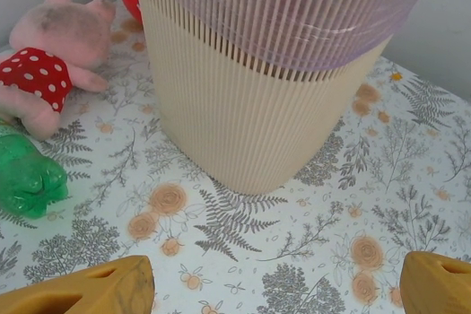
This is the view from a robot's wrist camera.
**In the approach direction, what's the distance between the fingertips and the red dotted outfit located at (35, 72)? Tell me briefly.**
Close to 31.6 cm.

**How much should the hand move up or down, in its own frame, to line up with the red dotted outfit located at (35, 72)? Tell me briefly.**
You'd move 2.8 cm down.

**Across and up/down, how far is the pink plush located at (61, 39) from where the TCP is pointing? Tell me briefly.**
Roughly 25.9 cm left and 0.0 cm up.

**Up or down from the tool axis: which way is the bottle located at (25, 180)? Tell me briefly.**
Shift down.

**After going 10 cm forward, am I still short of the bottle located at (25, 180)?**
yes

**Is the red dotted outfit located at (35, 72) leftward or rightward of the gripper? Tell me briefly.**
I'd say left.

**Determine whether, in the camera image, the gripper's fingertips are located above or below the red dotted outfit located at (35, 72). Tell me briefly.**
The gripper's fingertips appear below the red dotted outfit located at (35, 72) in the camera image.

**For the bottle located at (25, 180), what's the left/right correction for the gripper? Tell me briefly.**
Roughly 23.2 cm left.

